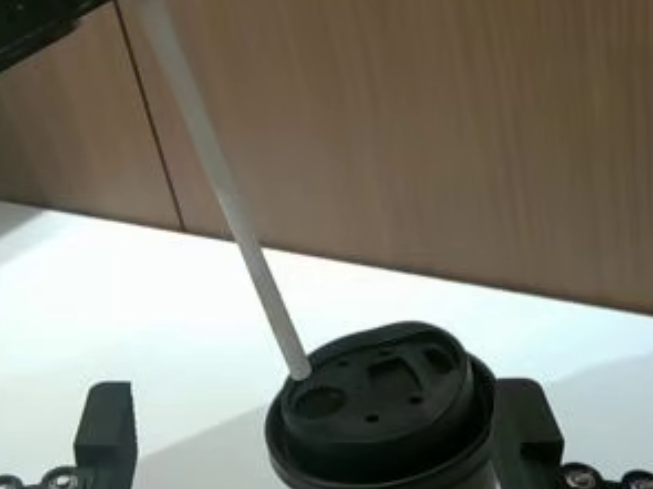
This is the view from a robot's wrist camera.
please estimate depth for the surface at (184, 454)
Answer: roughly 48.9 centimeters
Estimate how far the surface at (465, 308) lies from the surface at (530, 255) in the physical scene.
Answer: roughly 5.2 centimeters
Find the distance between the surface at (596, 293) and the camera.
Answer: roughly 53.6 centimeters
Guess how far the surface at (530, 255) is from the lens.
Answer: roughly 55.3 centimeters
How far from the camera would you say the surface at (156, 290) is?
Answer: roughly 67.3 centimeters
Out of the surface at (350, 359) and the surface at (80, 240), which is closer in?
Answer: the surface at (350, 359)
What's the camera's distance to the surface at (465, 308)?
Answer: roughly 56.6 centimeters
